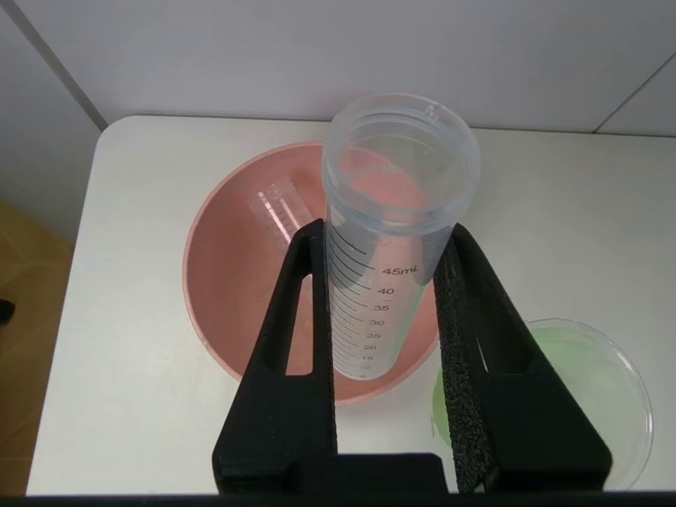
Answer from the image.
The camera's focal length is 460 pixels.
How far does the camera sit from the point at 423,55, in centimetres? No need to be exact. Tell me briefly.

Approximately 28 cm.

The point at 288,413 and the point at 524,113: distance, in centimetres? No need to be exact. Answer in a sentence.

They're about 34 cm apart.

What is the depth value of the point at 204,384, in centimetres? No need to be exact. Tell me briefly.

Somewhere near 31 cm.

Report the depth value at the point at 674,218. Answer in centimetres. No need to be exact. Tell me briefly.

35 cm or so.

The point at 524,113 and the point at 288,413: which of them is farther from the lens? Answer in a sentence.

The point at 524,113 lies farther out.

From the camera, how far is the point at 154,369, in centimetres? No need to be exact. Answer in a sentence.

I'd estimate 31 cm.

